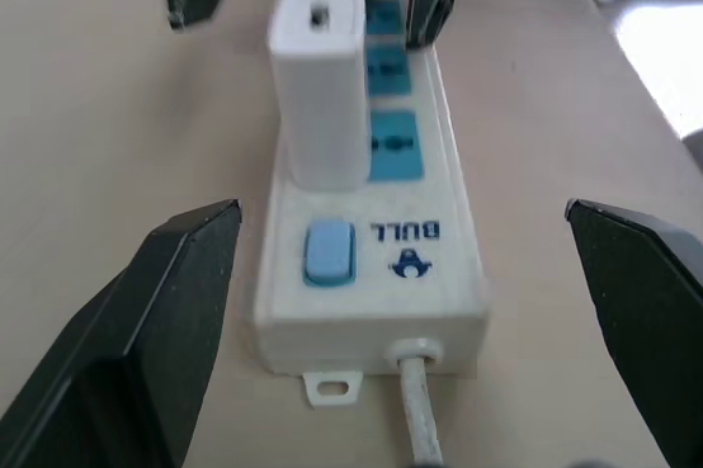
**Which direction on screen, down or up, brings the switch to the smooth boxy white charger?**
Up

**Would you say the switch is narrower than 3 centimetres? Answer yes or no.**
Yes

